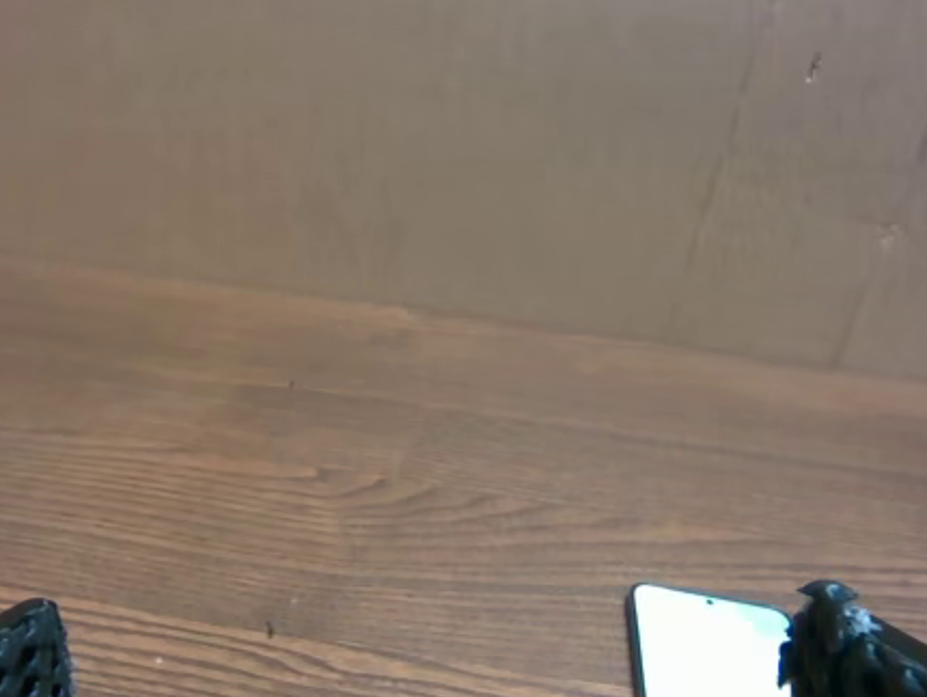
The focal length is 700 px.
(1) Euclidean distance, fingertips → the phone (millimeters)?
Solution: 274 millimeters.
